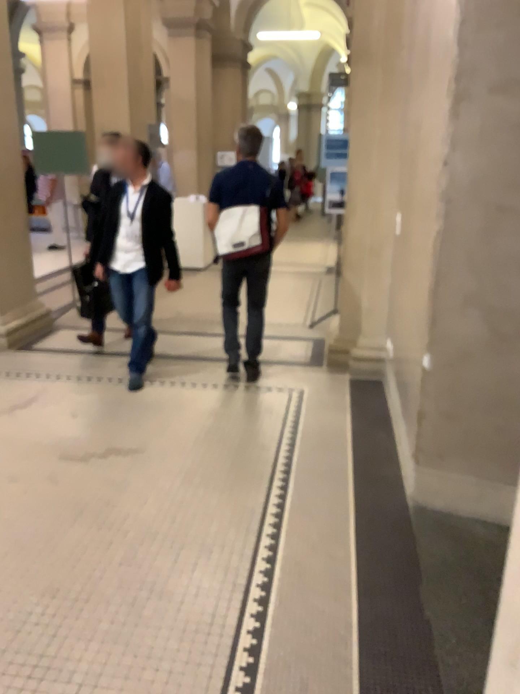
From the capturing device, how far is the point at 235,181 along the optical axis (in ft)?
12.8

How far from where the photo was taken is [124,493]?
9.39 feet

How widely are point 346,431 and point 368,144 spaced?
2102 mm

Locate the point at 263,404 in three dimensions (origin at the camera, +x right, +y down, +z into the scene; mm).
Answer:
(11, 399, 3957)

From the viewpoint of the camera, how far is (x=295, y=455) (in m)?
3.27

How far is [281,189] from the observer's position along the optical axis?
4090mm

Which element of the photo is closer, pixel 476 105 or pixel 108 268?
pixel 476 105

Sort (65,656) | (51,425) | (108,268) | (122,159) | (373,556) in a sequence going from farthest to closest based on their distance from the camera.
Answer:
(108,268) > (122,159) > (51,425) > (373,556) > (65,656)

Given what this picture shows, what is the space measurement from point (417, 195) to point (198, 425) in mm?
1965

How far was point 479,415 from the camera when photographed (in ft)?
8.43

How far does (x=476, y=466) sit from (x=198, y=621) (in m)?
1.40

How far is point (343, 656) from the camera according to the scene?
6.32 feet

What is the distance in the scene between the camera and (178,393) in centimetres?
412

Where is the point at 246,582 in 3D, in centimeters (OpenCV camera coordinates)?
(-6, 92, 226)

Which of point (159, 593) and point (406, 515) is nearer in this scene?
point (159, 593)

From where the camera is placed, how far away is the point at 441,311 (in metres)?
2.52

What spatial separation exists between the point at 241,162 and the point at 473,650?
10.4 feet

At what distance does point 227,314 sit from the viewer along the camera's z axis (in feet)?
14.2

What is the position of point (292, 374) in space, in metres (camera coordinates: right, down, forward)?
(0.24, 0.23, 4.53)

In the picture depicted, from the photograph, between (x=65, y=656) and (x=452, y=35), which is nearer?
(x=65, y=656)

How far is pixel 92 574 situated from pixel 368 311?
2.90m

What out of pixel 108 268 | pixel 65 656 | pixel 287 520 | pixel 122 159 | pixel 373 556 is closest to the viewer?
pixel 65 656

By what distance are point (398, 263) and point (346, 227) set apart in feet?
2.54
